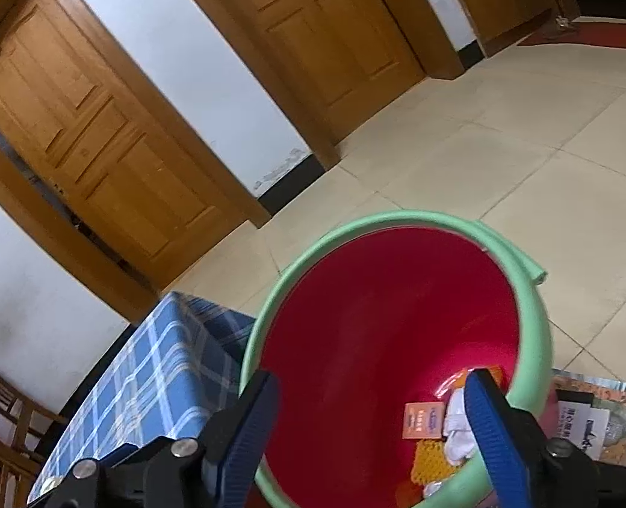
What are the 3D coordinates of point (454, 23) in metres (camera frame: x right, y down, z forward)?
(0.712, -1.290, 1.638)

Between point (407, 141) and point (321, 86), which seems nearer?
point (407, 141)

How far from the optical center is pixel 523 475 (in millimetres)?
61

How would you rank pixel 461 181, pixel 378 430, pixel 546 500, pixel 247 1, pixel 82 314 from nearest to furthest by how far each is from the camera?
1. pixel 546 500
2. pixel 378 430
3. pixel 461 181
4. pixel 247 1
5. pixel 82 314

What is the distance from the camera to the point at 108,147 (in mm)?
1703

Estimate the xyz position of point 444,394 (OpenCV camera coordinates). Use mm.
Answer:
(157, 171, 405)

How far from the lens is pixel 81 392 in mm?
1953

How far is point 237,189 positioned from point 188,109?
18.12 inches

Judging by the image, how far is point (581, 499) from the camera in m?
0.047

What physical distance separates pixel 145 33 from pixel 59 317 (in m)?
1.522

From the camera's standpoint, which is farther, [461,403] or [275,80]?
[275,80]

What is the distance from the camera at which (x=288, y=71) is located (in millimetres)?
1769

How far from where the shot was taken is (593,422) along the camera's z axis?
27.5 centimetres

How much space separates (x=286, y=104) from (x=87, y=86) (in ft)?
3.518

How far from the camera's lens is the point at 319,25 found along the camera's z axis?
1.713 meters

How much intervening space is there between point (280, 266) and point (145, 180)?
3.218 ft

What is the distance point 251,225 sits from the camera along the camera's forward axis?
1963 millimetres

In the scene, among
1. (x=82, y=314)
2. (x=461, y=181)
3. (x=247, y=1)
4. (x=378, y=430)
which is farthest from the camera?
(x=82, y=314)

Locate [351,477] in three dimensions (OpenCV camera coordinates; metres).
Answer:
(0.032, 0.221, 0.319)

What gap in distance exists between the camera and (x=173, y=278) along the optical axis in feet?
7.089

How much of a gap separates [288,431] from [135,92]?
63.86 inches

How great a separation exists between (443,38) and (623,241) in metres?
1.518

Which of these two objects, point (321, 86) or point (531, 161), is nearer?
point (531, 161)
